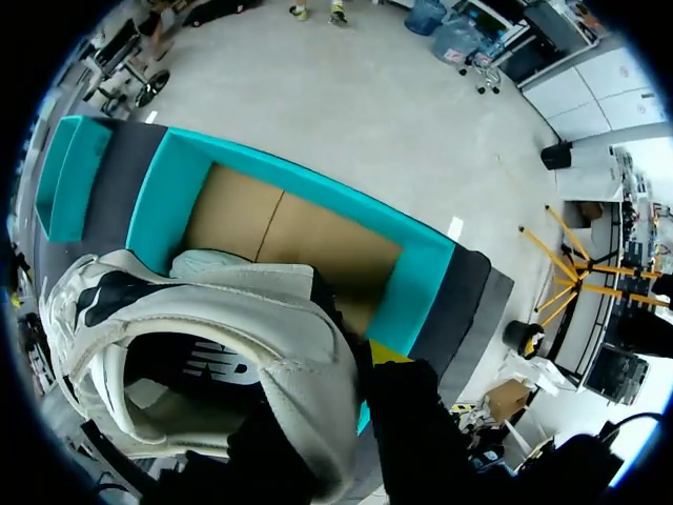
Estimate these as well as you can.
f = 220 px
Q: From the camera's point of view, which is nearer: the surface at (482, 279) or the surface at (406, 94)?
A: The surface at (482, 279).
Q: the depth at the surface at (457, 98)? Report lengths in mm.
A: 1150 millimetres.
Q: For this image, determine the depth of the surface at (504, 133). Report lengths in mm.
A: 1231 millimetres.
Q: Need depth of the surface at (452, 330) from the camera. Report lengths in mm.
A: 396 millimetres.
Q: In this photo, does the surface at (454, 286) lie less than 800 millimetres from the point the shot was taken from? Answer yes or no.
A: Yes.
Q: i need the depth for the surface at (314, 257)
Report lengths in mm.
A: 336 millimetres.
